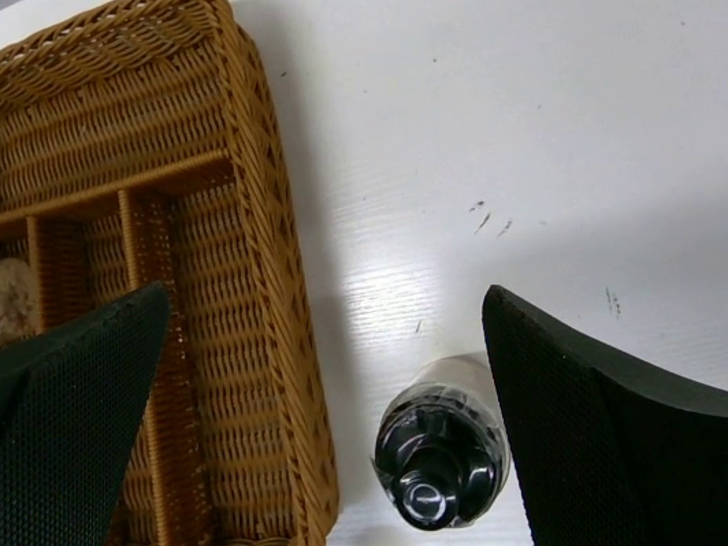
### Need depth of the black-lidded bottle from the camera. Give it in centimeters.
22.0 cm

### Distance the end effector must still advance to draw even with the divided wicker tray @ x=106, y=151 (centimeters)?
24.2 cm

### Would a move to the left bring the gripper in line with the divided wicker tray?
yes

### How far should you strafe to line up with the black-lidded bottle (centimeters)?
right 4.7 cm

